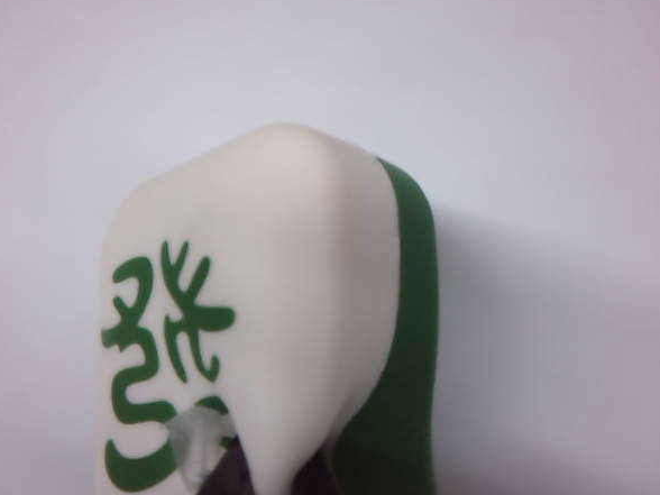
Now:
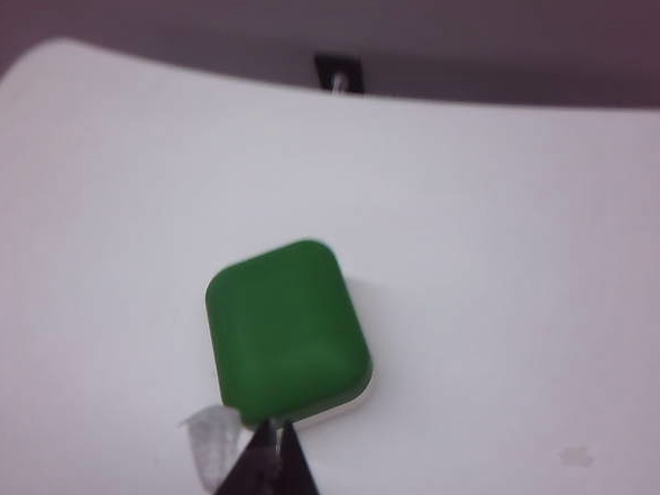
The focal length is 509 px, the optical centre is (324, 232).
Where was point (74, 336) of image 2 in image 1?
out of view
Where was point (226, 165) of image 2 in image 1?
[25, 36]
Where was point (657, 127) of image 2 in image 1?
out of view
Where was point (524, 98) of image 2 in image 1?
out of view
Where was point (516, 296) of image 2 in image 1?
[557, 336]
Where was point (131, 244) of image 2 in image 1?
out of view
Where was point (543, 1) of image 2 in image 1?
out of view
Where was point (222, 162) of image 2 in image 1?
[20, 29]
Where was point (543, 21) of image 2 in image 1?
out of view
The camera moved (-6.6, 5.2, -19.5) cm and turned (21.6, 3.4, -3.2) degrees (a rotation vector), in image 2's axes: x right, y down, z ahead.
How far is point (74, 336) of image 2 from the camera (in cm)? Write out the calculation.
Same point in image 1: out of view, so can't triangulate
Estimated depth ~ 38.3 cm
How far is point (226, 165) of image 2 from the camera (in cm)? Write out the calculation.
Same point in image 1: (25, 36)
Lens distortion: small
Without the rotation = (25, 36) rotated by (-21.6, -3.4, 3.2) degrees = (13, 217)
Disparity in x = 13 - 226 = -213 px
Pixels from centre = 13 - 324 = -311 px
Depth = (focal length * move right - pixels from centre * move ahead) / disparity = (509 * (-6.6) - (-311) * (-19.5)) / (-213) = (-3359.4 - 6064.5) / (-213) = -9423.9 / (-213) = 44.2 cm
